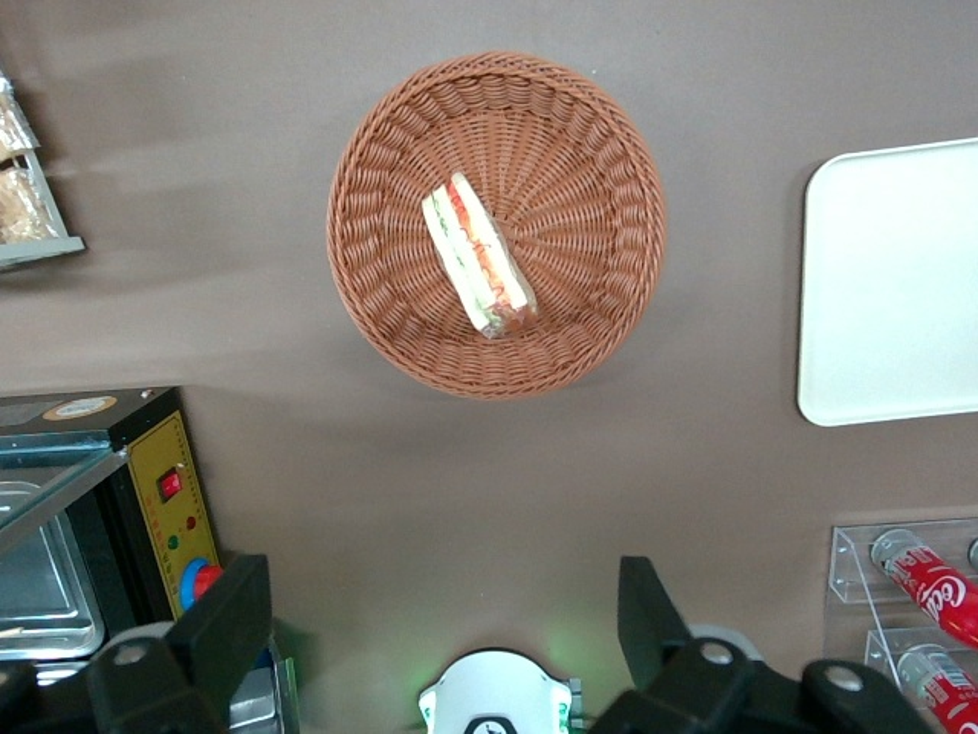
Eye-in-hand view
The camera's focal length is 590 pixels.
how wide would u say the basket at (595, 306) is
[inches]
11.4in
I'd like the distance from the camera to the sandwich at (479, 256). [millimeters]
483mm
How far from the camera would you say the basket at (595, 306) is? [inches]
21.9in
